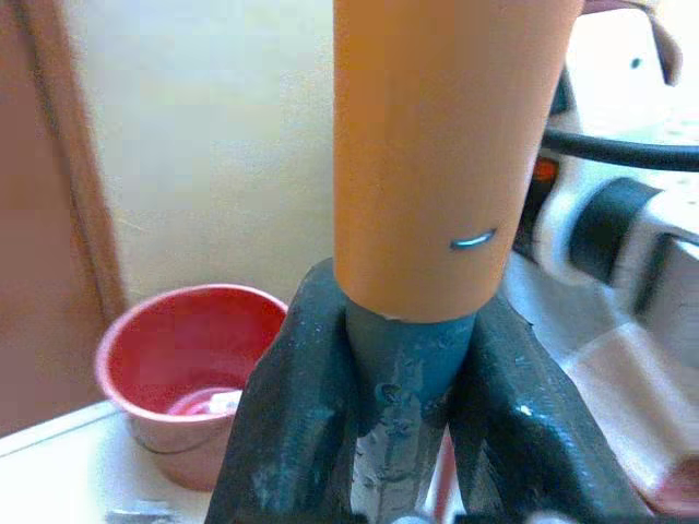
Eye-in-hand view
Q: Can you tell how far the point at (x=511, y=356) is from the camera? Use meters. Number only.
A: 0.065
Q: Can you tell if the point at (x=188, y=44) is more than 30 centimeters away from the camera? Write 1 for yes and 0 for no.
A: 1
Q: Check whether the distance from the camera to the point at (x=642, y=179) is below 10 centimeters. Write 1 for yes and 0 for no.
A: 0
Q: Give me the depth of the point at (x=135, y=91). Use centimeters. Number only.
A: 57.1
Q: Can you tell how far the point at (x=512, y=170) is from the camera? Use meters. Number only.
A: 0.056
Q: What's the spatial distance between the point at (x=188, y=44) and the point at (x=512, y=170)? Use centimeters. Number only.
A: 62.9
